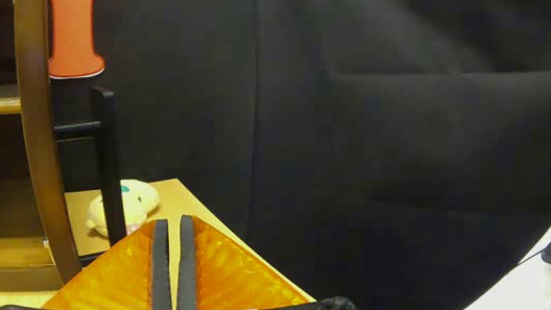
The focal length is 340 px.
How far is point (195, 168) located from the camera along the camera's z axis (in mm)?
1135

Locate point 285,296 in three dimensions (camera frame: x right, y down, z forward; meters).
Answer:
(0.006, 0.047, 0.090)

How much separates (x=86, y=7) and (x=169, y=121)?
1.608ft

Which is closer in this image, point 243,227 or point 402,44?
point 402,44

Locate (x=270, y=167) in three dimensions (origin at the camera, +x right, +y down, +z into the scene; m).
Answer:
(-0.015, 0.049, 1.161)

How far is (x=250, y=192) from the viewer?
1.280 meters

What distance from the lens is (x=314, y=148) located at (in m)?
1.001

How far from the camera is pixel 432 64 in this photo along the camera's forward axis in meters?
0.686

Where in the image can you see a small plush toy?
[122, 206]

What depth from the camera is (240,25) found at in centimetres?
103.5

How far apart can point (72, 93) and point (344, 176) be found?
2.750 feet

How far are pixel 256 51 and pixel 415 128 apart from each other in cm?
64.5

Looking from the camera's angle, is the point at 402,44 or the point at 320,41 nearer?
the point at 402,44

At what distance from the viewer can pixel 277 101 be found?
3.550 ft

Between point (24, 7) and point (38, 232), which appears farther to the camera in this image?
point (38, 232)

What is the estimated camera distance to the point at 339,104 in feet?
2.967

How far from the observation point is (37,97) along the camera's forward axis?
0.103 meters

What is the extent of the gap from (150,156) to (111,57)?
0.389 m
